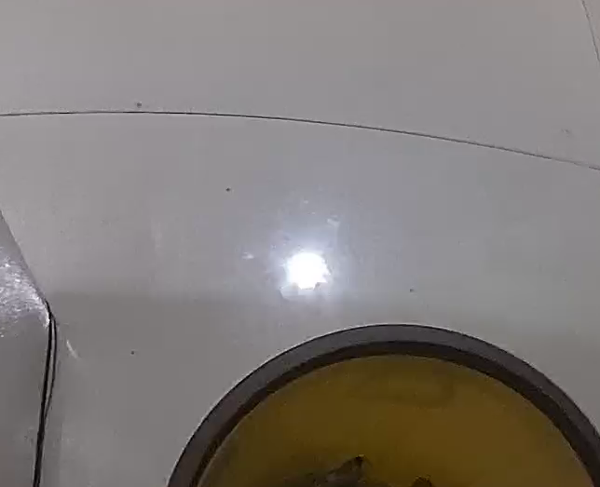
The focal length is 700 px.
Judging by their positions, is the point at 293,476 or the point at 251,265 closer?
the point at 293,476

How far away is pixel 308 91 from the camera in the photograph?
2.451 ft

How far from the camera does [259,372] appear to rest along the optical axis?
0.327 m

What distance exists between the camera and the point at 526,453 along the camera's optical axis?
372 mm

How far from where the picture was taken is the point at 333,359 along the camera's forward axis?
1.124 feet

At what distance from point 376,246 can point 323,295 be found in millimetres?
75

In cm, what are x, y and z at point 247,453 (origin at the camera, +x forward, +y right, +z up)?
(37.4, -3.0, -11.5)

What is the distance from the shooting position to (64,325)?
59.7 cm

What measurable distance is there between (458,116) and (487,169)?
0.073 meters

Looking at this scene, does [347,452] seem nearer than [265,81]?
Yes

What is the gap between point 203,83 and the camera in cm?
73.9

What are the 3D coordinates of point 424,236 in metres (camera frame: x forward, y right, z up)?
(0.676, 0.120, 0.008)

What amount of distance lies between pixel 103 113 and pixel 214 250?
0.208 m

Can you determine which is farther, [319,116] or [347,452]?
[319,116]

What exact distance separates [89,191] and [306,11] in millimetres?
338

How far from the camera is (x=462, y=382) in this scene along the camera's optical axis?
14.41 inches

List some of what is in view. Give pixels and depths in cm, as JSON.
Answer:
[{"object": "round bin", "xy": [388, 340], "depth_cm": 34.2}]

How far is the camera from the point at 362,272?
649mm
